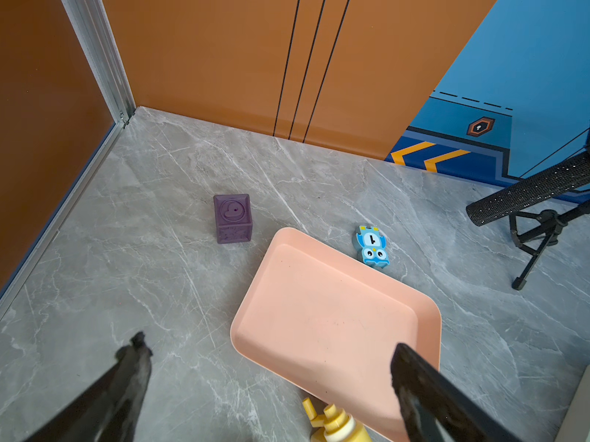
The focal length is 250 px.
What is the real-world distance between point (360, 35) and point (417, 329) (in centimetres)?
44.8

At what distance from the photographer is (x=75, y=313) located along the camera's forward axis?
0.301m

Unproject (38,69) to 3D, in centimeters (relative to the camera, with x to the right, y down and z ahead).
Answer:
(-37.5, -20.7, 32.5)

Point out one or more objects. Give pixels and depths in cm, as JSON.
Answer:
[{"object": "small blue cartoon-faced toy", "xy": [372, 247], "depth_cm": 43.9}, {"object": "dark purple cube", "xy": [232, 218], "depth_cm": 36.6}]

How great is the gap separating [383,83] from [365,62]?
5.2cm

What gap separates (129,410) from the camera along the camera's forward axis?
0.076 metres

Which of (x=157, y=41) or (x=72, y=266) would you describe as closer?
(x=72, y=266)

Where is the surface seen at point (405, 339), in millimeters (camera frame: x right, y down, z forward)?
(164, 168, 393)

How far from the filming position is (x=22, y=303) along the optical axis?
29.2cm

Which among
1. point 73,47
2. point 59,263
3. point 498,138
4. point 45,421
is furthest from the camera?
point 498,138

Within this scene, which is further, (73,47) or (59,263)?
(73,47)

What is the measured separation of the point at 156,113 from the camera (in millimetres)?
501

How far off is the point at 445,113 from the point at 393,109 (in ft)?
0.330

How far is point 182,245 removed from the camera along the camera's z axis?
14.90 inches

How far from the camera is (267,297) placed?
0.372 m

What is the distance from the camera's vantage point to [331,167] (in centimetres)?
53.9

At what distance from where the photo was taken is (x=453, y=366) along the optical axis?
15.41 inches

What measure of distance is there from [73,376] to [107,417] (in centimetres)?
31.9
